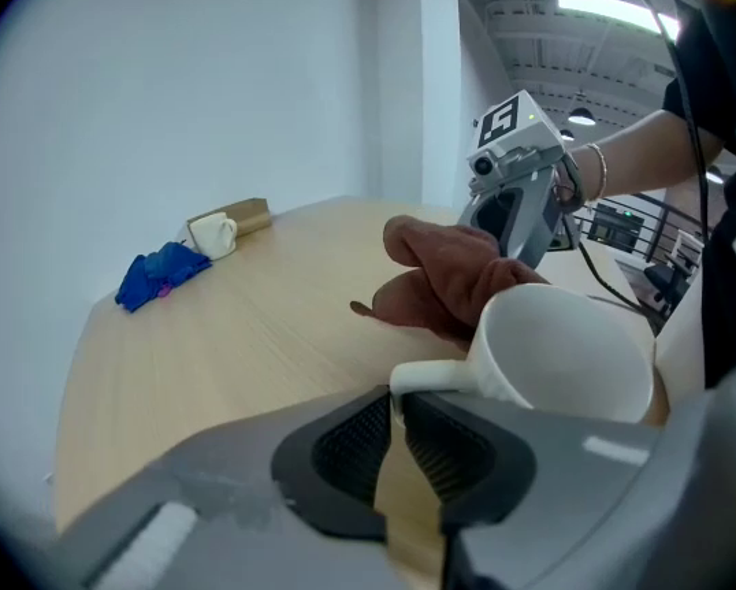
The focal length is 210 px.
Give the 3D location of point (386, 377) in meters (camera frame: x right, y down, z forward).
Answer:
(0.015, 0.072, 0.176)

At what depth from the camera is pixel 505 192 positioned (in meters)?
0.137

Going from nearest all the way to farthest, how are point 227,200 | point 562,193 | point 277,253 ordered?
point 562,193
point 277,253
point 227,200

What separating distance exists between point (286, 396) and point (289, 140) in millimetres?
808

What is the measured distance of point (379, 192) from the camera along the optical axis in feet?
3.432

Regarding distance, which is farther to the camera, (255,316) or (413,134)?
(413,134)

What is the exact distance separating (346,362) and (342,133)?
940 millimetres

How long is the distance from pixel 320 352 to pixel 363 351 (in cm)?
4.3

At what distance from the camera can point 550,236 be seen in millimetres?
106

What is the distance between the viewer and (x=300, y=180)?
0.712 metres

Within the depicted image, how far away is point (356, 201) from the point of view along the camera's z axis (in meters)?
0.747

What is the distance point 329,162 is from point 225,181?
421mm

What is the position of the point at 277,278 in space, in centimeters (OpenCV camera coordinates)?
(-15.1, -2.6, 33.1)

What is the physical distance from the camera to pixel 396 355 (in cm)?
19.4

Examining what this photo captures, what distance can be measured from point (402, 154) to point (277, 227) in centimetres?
74.0

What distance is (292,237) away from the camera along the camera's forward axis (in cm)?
47.8

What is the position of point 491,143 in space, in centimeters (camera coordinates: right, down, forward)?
(10.9, -13.6, 13.7)

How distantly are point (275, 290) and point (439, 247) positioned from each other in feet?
0.865

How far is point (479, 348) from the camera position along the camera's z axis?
0.086 meters

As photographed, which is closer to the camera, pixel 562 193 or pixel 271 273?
pixel 562 193

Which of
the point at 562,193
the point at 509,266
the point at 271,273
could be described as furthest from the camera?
the point at 271,273

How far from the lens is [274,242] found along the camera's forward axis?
46.5cm

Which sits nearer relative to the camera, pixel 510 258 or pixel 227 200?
pixel 510 258
